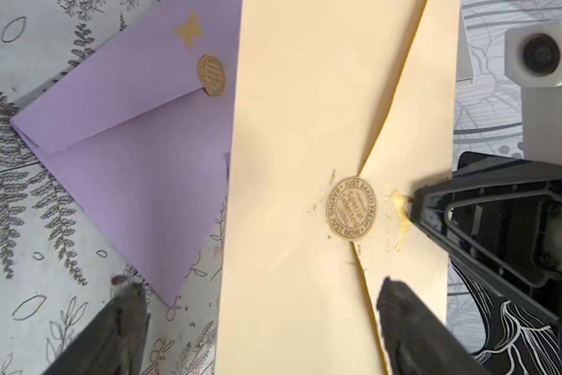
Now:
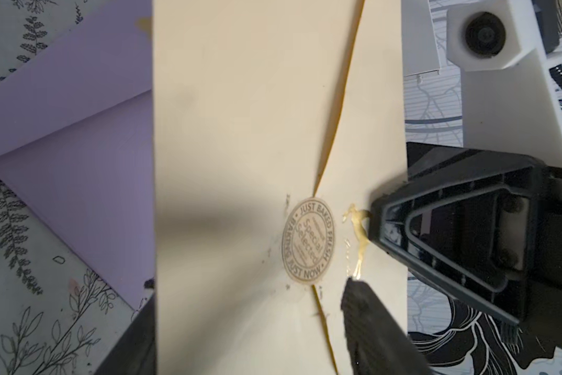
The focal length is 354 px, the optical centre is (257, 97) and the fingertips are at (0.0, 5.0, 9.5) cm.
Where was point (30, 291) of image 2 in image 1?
[76, 282]
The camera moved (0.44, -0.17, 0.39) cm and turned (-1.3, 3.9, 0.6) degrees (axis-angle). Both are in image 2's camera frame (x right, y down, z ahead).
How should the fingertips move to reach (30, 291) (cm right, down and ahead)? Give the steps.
Same point in image 1: (76, 282)
Lens distortion: small
Without the rotation = (76, 282) rotated by (1.3, -3.9, -0.6) degrees = (49, 281)
Disparity in x = 49 - 30 = 19 px
Pixels from centre = 49 - 257 = -208 px
Depth = (focal length * move right - pixels from centre * move ahead) / disparity = (354 * 0.44 - (-208) * 0.39) / 19 = (155.76 - (-81.12)) / 19 = 236.88 / 19 = 12.5 cm
Right of the camera ≈ -8.1 cm
Down from the camera ≈ 6.4 cm
Offset = (right, down, depth) - fingertips = (-8.1, 6.4, 12.5) - (0.0, 5.0, 9.5) = (-8.1, 1.4, 3.0) cm
If I closed now, would that point be between the fingertips? no
